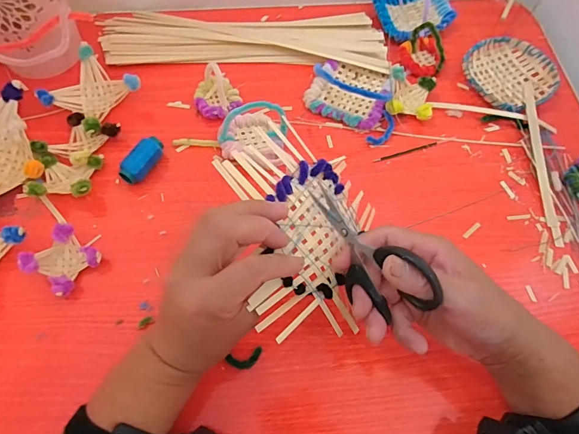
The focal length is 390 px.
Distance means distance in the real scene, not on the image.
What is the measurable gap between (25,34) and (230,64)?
0.221 metres

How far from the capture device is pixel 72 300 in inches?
14.09

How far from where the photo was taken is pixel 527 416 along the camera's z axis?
0.280 m

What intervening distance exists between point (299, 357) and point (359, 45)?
39.8 cm

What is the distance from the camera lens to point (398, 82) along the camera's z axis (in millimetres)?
482

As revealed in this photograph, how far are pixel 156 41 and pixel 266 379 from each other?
1.415 feet

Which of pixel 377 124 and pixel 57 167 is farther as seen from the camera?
pixel 377 124

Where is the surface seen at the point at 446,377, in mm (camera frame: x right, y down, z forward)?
(141, 145, 338)

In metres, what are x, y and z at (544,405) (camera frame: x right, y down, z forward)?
(0.180, 0.133, 0.266)

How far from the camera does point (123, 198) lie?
415 millimetres

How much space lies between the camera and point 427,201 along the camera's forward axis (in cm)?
43.1

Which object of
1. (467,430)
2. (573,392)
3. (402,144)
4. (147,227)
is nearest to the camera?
(573,392)

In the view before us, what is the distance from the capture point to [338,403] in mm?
325

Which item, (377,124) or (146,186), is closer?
(146,186)

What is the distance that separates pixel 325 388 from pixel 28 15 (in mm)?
476

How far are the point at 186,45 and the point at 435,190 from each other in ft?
1.169

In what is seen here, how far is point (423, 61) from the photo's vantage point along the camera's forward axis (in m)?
0.527

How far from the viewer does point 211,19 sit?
54.3cm

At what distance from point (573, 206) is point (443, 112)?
0.176 meters

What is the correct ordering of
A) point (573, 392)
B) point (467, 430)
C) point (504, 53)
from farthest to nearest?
point (504, 53), point (467, 430), point (573, 392)

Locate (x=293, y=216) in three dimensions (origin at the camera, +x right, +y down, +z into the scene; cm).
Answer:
(0.2, 0.1, 28.6)

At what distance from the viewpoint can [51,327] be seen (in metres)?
0.345

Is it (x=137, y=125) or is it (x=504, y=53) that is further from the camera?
(x=504, y=53)
